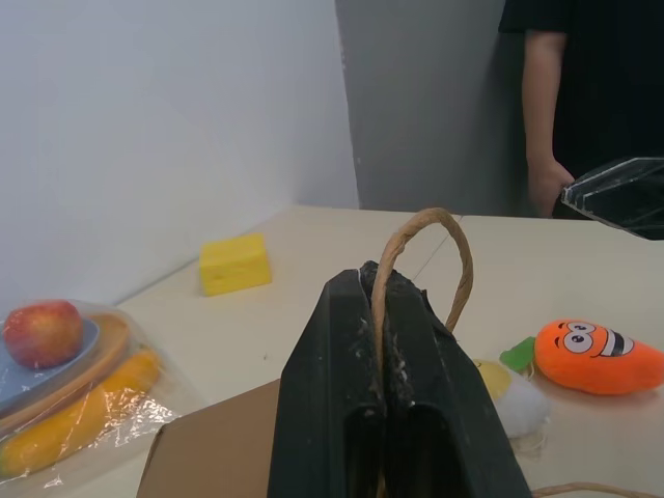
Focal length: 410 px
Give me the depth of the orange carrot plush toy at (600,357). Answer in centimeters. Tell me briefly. The depth of the orange carrot plush toy at (600,357) is 34.2 centimeters.
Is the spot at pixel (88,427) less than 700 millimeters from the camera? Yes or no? Yes.
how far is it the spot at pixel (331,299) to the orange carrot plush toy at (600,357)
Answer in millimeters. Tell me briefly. Straight-line distance, the spot at pixel (331,299) to the orange carrot plush toy at (600,357): 356 millimeters.
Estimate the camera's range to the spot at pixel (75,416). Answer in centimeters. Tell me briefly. The estimated depth of the spot at pixel (75,416) from the camera is 36.8 centimeters.
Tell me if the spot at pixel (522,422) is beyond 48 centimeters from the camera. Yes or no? No.
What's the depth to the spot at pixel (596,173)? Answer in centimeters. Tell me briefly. The spot at pixel (596,173) has a depth from the camera of 16.4 centimeters.
